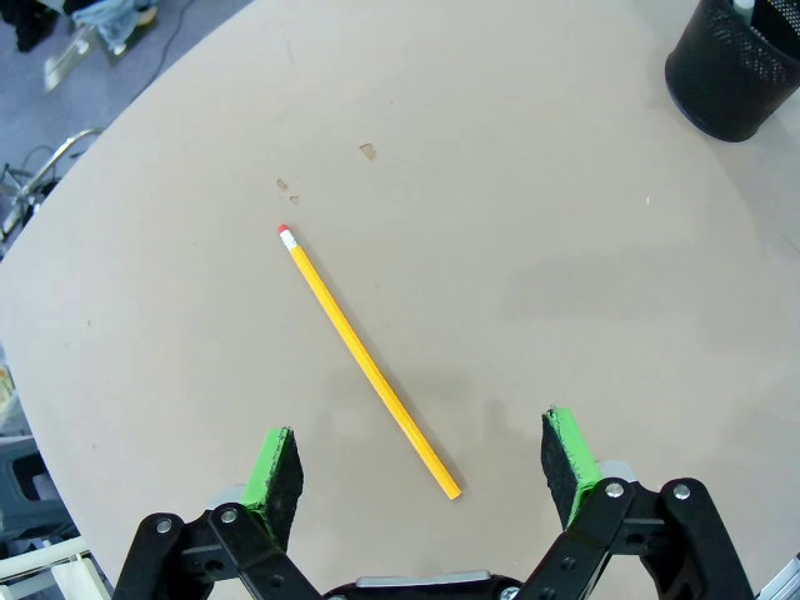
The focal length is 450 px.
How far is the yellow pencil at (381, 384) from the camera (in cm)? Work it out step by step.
Actual size ≈ 18.5 cm
Opposite edges: (279, 228), (456, 498)
Size in the image = √((456 − 279)² + (498 − 228)²) = 323 px
Distance = focal length × actual size ÷ size in the image = 450 × 18.5 ÷ 323 = 25.8 cm
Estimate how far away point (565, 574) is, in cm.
7.0
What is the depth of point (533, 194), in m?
0.246
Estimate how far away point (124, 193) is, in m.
0.293
